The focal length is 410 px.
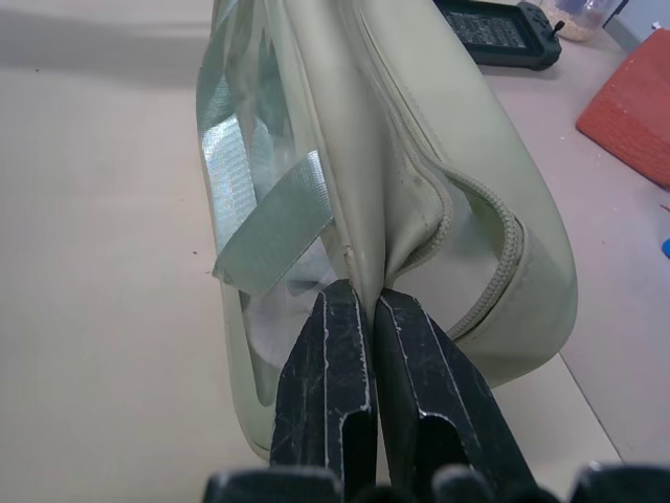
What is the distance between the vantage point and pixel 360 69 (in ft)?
0.394

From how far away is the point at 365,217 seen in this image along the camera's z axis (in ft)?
0.305

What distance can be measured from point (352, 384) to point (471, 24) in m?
0.517

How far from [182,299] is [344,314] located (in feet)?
0.634

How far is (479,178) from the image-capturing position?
114mm

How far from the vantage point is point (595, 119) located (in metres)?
0.440

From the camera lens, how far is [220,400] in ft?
0.724

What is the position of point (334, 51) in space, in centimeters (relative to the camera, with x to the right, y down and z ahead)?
(0.1, -5.6, 11.5)

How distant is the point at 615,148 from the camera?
0.440m

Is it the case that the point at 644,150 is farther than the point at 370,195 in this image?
Yes

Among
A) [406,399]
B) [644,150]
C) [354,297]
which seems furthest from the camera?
[644,150]

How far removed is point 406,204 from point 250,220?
54 mm

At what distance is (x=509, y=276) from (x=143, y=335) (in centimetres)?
20.1

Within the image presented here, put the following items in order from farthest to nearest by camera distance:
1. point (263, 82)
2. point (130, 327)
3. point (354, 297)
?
point (130, 327)
point (263, 82)
point (354, 297)

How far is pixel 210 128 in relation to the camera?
0.752ft

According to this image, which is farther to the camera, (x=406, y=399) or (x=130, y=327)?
(x=130, y=327)

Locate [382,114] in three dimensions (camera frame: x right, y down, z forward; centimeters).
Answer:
(1.5, -3.9, 11.7)

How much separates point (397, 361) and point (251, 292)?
8.7 centimetres

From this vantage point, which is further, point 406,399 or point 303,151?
point 303,151

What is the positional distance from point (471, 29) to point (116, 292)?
0.454 metres

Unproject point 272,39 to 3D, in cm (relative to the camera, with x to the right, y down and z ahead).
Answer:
(-1.9, -7.2, 13.9)

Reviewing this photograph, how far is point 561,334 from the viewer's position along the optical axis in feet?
0.386

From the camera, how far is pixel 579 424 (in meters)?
0.266
